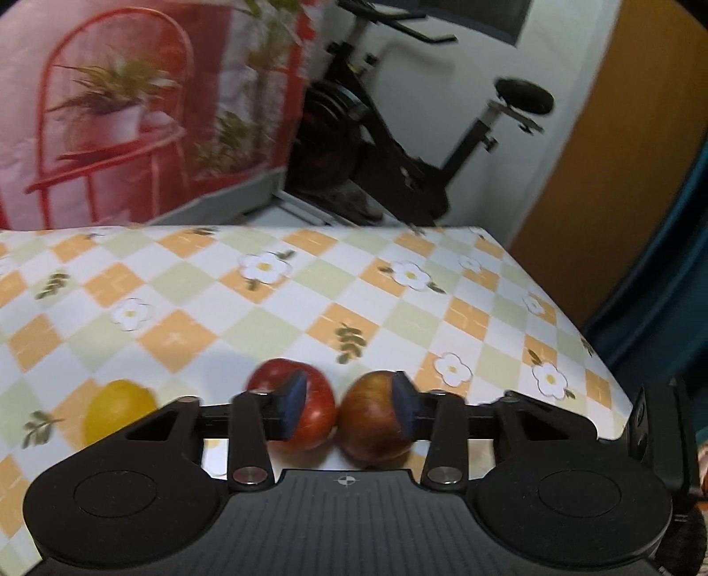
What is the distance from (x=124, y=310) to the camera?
26.7cm

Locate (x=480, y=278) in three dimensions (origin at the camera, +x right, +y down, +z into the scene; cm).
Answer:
(19.3, -3.1, 45.3)

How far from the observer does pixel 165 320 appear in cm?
27.5

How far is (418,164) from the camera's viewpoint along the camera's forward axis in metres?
1.03

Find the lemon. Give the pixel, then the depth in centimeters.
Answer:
(118, 410), 15.9 centimeters

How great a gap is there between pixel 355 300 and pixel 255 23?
88.1 centimetres

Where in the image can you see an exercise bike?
(390, 146)

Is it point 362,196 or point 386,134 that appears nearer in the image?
point 386,134

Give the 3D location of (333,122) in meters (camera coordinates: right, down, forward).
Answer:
(-0.051, -0.663, 1.121)

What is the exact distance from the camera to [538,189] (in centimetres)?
114.5

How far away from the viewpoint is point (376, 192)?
1.25m

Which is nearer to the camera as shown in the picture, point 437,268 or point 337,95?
point 437,268

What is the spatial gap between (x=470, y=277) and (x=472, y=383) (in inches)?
7.30

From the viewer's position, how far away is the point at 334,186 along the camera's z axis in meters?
1.31

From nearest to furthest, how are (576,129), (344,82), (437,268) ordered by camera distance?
(437,268), (576,129), (344,82)

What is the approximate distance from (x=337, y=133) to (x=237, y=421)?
124.2 centimetres

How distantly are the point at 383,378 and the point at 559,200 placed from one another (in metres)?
0.71

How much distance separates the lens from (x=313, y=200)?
1.39m

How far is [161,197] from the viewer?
0.79 metres
